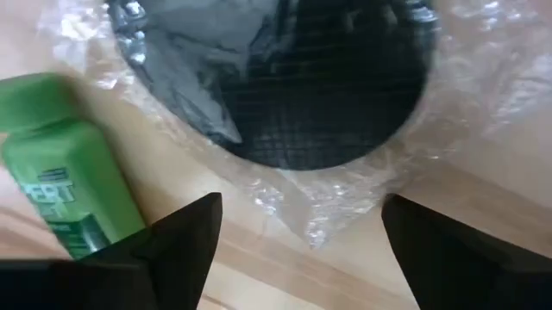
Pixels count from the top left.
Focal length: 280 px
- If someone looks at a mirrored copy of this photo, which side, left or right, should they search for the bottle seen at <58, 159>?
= right
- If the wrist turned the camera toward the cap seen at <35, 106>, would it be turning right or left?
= left
